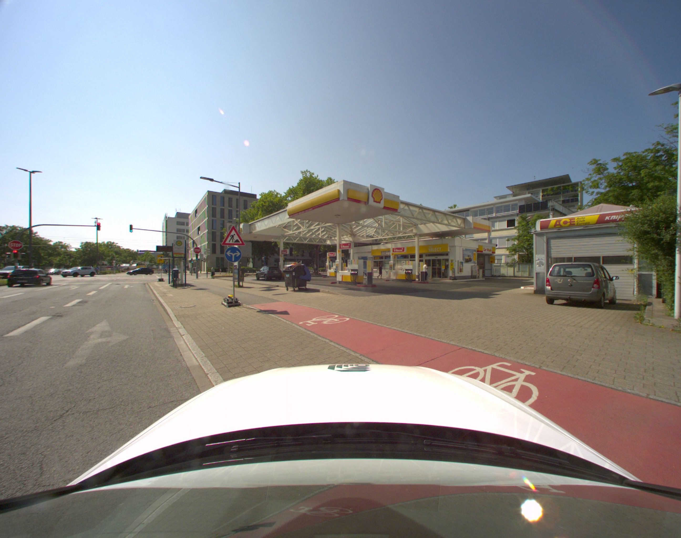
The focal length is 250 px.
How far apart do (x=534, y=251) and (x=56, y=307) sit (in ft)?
73.0

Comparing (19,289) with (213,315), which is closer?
(213,315)

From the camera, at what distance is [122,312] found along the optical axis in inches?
360

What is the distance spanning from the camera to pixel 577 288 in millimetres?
9168

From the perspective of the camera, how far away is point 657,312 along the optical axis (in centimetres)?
683

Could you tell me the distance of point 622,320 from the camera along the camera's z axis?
21.1ft

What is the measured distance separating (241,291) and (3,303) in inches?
380

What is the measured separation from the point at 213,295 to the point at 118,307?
12.6 feet

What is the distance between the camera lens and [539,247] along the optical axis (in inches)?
543

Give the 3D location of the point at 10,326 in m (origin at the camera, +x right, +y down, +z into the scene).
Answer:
(-8.87, 1.54, 6.75)

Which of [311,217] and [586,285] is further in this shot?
[311,217]

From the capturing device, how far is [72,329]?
646 centimetres

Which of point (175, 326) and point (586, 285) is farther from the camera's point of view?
point (586, 285)

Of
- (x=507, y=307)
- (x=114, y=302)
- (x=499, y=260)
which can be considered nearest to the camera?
(x=507, y=307)

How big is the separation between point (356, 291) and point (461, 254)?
1699 centimetres

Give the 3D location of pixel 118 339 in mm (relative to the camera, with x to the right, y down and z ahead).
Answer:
(-4995, 1557, 5613)

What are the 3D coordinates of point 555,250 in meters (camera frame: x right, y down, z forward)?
(10.95, -0.88, 13.27)

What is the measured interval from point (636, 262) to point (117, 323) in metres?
15.2

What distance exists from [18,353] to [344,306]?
23.9 ft

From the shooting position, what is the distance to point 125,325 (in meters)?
6.87

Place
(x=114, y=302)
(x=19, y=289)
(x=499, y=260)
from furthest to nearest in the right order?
(x=499, y=260), (x=19, y=289), (x=114, y=302)

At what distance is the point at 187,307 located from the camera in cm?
953

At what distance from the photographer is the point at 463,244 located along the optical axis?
87.4ft
